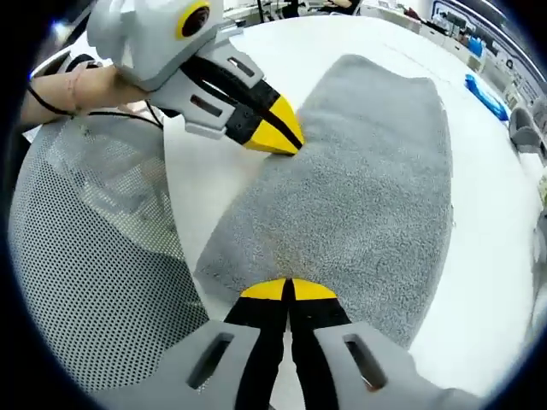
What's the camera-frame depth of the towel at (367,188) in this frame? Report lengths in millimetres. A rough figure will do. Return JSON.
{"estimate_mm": 133}
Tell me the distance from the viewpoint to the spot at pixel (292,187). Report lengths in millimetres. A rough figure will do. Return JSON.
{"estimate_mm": 148}
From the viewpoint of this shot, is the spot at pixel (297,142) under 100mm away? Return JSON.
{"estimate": false}
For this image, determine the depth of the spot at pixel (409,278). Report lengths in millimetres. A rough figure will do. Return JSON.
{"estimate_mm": 102}
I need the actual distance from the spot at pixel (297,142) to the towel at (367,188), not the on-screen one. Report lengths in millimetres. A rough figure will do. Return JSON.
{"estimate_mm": 74}
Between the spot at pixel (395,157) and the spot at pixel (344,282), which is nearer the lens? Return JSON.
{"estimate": "spot at pixel (344,282)"}
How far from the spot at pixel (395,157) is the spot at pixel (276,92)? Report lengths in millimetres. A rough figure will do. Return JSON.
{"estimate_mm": 123}
